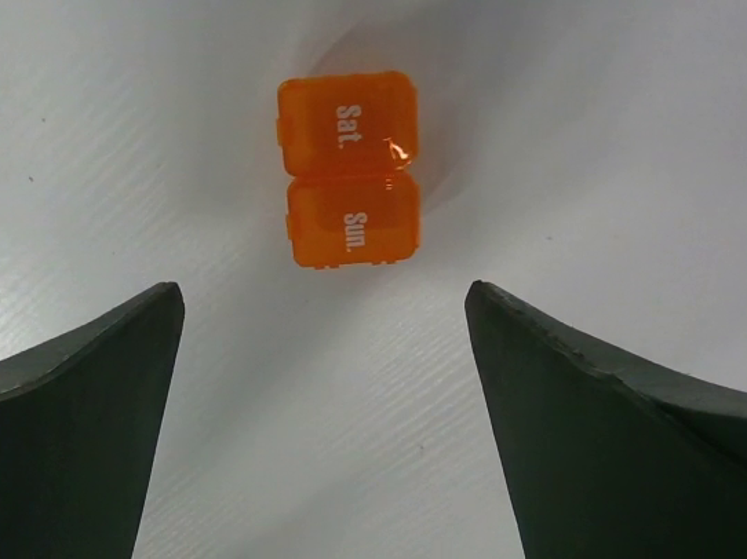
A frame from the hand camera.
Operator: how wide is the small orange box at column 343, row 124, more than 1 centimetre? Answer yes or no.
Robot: yes
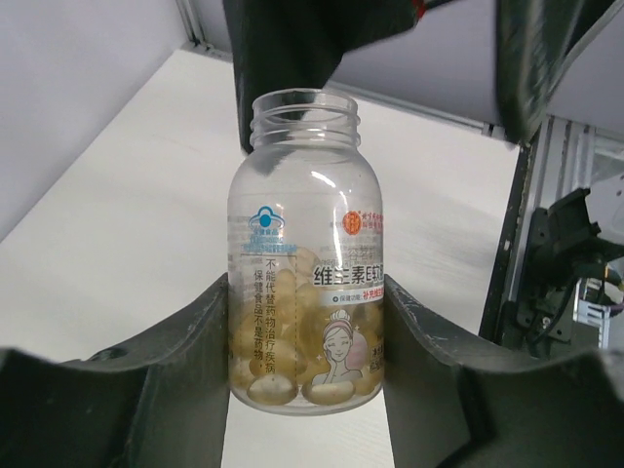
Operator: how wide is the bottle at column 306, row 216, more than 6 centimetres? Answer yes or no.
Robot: no
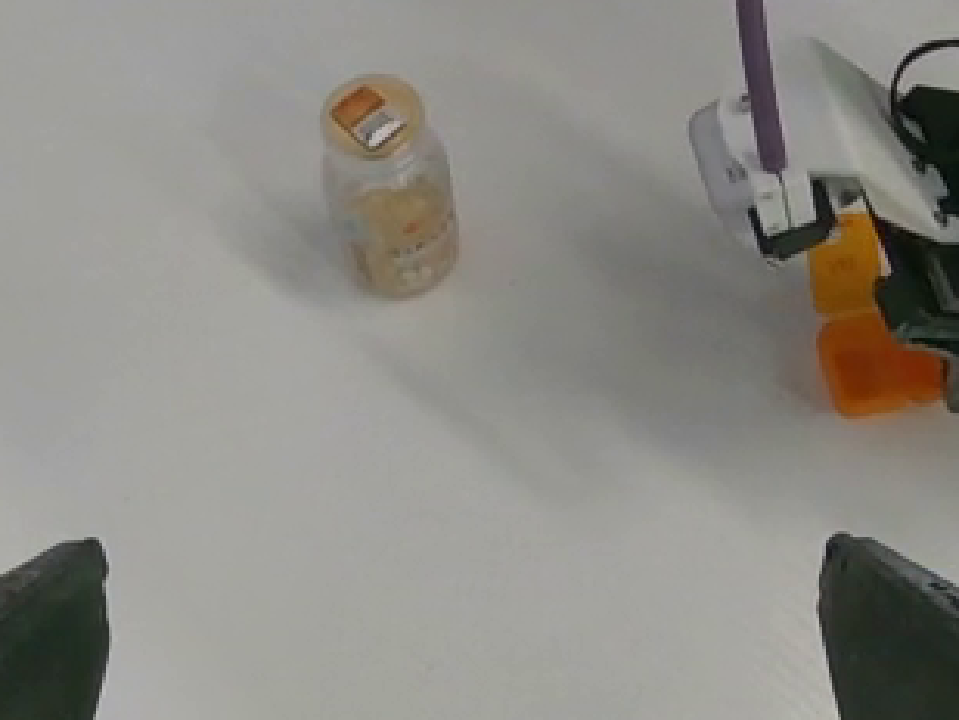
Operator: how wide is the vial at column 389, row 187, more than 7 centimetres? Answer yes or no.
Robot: no
